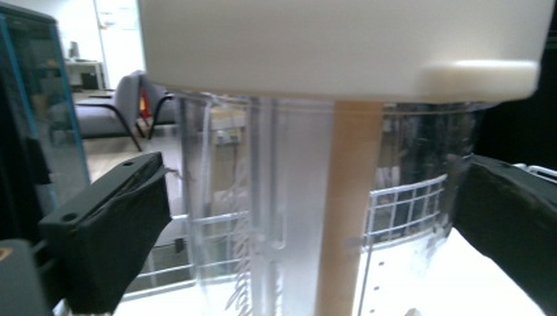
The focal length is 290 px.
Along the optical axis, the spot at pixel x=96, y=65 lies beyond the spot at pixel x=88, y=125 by 114 centimetres.
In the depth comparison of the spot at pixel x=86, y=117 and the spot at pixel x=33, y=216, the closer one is the spot at pixel x=33, y=216.
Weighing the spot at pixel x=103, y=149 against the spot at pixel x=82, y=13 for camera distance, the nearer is the spot at pixel x=103, y=149.
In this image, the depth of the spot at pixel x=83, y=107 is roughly 279 centimetres.
